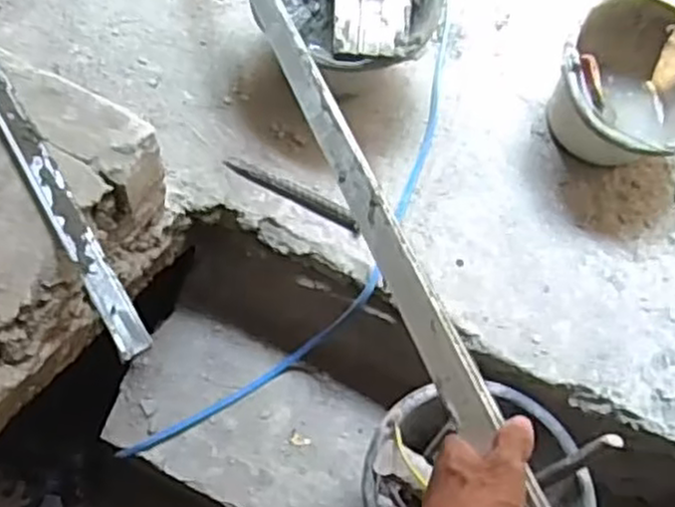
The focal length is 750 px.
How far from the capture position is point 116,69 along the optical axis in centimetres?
108.3

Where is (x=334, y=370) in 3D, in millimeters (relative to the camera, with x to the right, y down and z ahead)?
(-7, 185, 1194)

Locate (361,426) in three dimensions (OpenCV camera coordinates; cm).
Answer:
(3.7, 27.1, 117.8)

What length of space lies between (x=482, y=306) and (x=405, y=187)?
0.201m

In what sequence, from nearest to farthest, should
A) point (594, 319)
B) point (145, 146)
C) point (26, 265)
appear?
1. point (26, 265)
2. point (145, 146)
3. point (594, 319)

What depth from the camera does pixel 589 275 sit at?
109.8 cm

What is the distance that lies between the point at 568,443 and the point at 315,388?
38.2 cm

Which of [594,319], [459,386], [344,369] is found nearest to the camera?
[459,386]

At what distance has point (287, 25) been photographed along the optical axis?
31.07 inches

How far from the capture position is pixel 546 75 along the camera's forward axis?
1186mm

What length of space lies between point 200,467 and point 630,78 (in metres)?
0.874

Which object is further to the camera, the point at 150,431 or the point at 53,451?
the point at 53,451

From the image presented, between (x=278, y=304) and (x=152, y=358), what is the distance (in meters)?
0.225

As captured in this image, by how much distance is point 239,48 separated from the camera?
112.9cm

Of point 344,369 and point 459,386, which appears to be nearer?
point 459,386

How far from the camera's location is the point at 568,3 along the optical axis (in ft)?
4.070

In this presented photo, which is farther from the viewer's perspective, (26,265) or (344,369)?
(344,369)

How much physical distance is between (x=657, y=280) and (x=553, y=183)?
197 mm

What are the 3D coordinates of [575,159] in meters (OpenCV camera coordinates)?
(0.357, -0.141, 1.157)

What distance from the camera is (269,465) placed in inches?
44.59

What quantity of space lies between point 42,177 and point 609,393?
77.3 cm

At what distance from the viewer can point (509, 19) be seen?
121.8 cm

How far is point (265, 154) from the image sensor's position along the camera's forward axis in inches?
42.15
